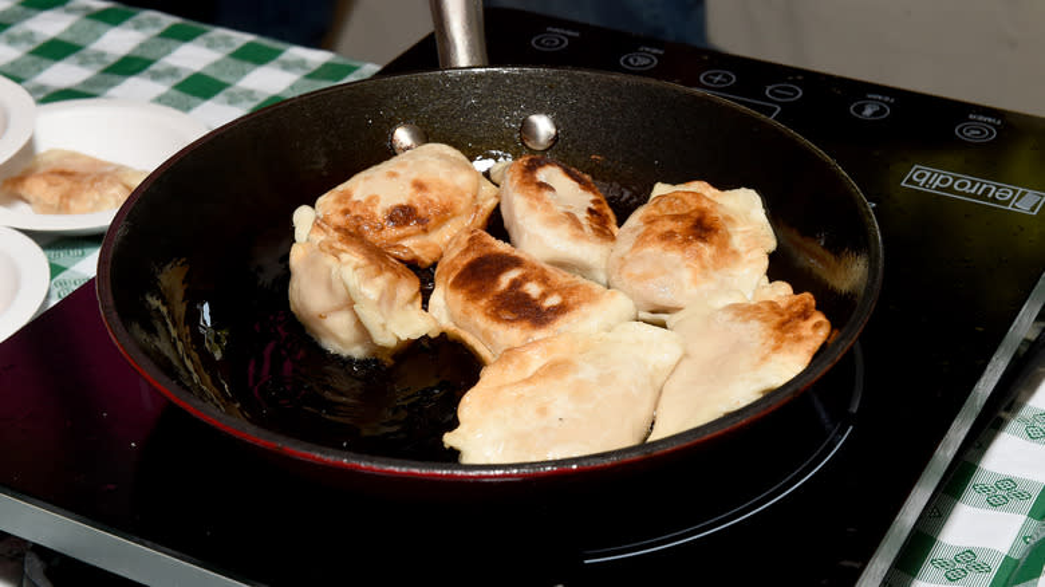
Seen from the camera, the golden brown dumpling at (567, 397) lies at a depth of 54.6 centimetres.
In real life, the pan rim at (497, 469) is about 24.6 centimetres long.
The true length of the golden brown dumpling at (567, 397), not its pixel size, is 9.2 centimetres.
